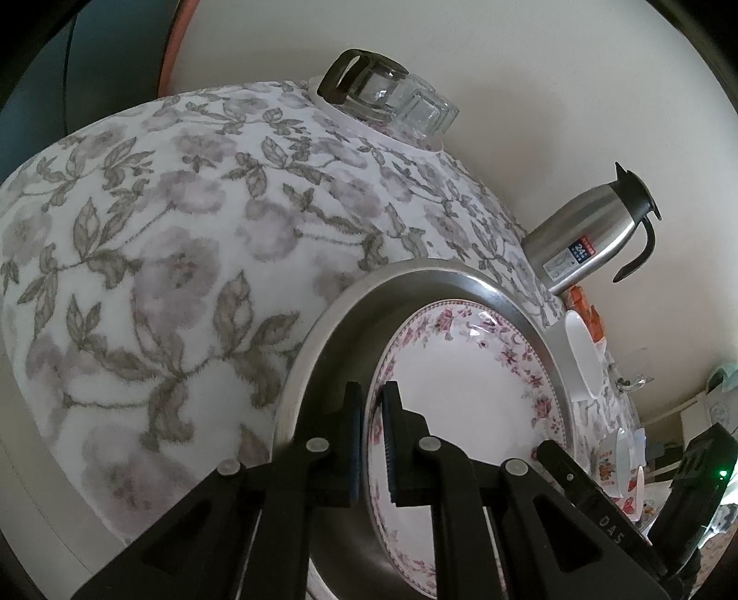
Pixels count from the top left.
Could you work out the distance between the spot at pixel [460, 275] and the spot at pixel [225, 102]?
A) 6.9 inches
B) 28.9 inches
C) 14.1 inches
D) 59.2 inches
C
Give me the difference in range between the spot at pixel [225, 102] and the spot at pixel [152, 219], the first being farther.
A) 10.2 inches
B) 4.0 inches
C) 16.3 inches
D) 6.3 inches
B
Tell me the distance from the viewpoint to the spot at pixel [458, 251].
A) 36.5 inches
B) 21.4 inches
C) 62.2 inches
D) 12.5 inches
D
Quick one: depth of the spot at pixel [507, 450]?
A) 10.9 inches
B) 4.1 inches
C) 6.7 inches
C
